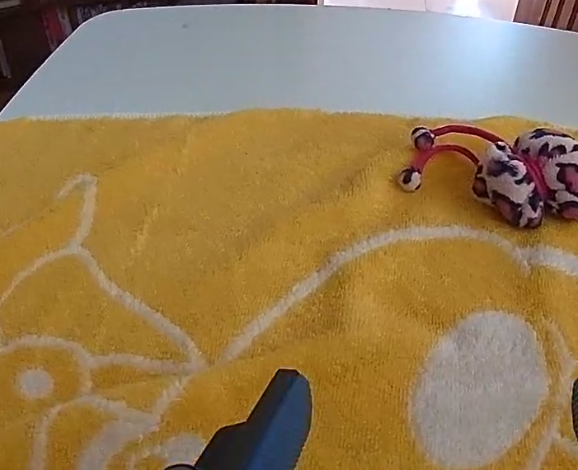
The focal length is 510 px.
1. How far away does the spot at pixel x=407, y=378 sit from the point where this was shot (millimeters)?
around 190 millimetres
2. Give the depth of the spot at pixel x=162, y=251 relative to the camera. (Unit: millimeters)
around 244 millimetres
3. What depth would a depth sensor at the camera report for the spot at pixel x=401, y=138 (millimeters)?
around 292 millimetres
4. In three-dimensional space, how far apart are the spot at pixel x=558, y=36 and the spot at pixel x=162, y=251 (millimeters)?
around 401 millimetres
